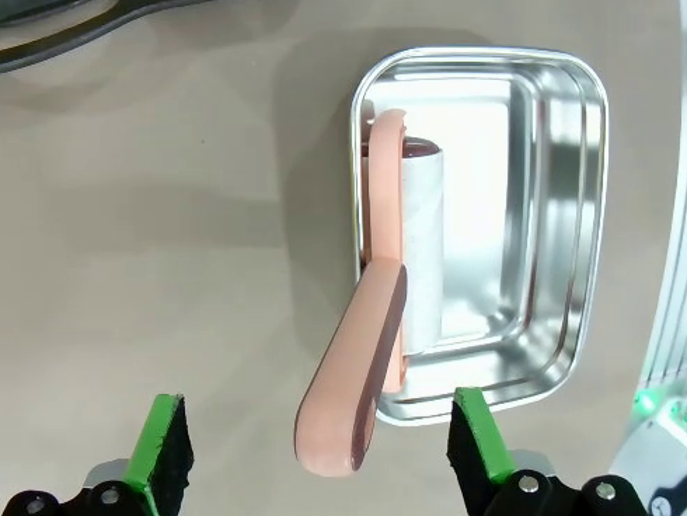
<question>From where this photo was taken, how far away is the spot at (89, 192)? No need to be exact.</question>
<answer>about 9 inches</answer>
<question>Which one's nearer, the spot at (558, 506) or the spot at (83, 304)?</question>
<answer>the spot at (558, 506)</answer>
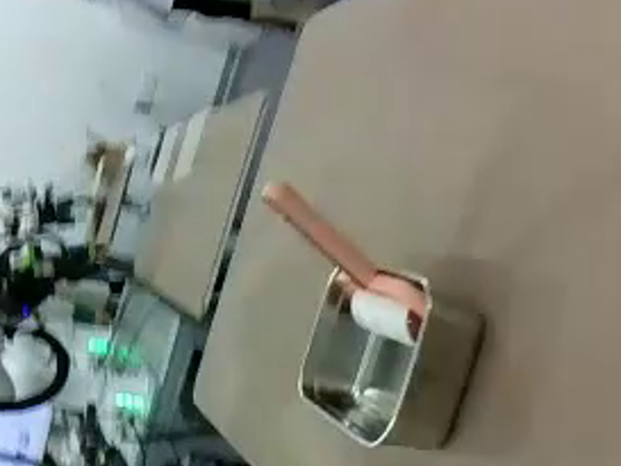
<question>From where this photo was taken, how far away is the spot at (490, 226)? No need to be exact.</question>
<answer>about 25 inches</answer>
<question>Which one's nearer, the spot at (148, 112) or the spot at (526, 289)?</question>
<answer>the spot at (526, 289)</answer>
